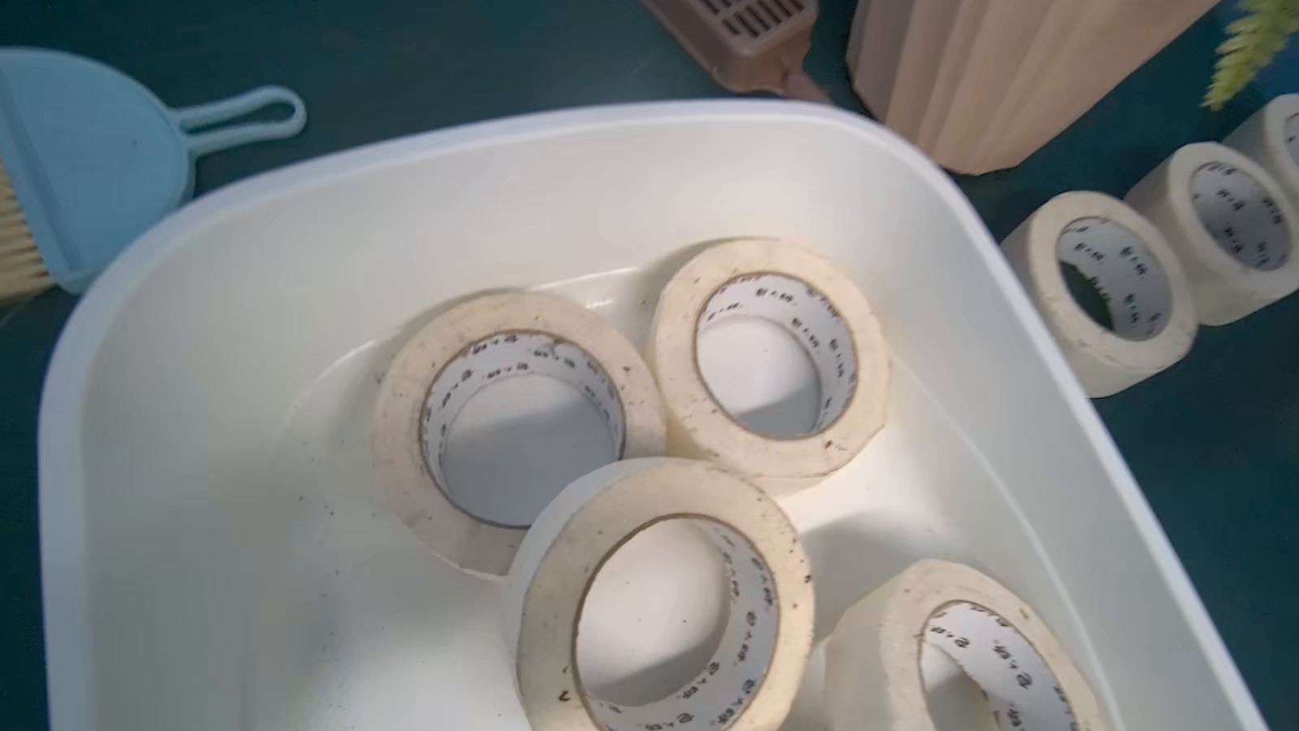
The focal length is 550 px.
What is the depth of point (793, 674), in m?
0.21
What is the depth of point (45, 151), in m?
0.23
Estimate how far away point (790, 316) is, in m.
0.28
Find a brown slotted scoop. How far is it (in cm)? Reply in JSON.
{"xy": [732, 1], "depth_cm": 32.2}
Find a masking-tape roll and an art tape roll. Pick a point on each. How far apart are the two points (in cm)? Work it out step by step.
Masking-tape roll: at (943, 605), depth: about 22.4 cm
Art tape roll: at (1085, 232), depth: about 33.8 cm
Difference in the image plane: about 23.0 cm
Depth difference = 33.8 - 22.4 = 11.4 cm
Straight-line distance = sqrt(difference in the image plane^2 + depth difference^2) = sqrt(23.0^2 + 11.4^2) = 25.7 cm
